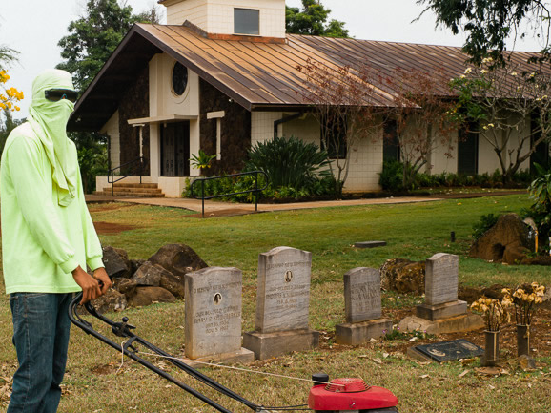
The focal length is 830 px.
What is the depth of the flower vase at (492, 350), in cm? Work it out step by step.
Edges: (491, 330), (489, 366)
Real size: about 29.1 cm
Size in pixels = sqrt((491 - 489)^2 + (366 - 330)^2) = 36 px
Distance from the camera = focal length * real size / size in pixels = 830 * 29.1 / 36 = 670.9 cm
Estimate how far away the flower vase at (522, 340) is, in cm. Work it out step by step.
Edges: (522, 324), (522, 355)
Real size: about 25.7 cm
Size in pixels = 355 - 324 = 31 px
Distance from the camera = focal length * real size / size in pixels = 830 * 25.7 / 31 = 688.1 cm
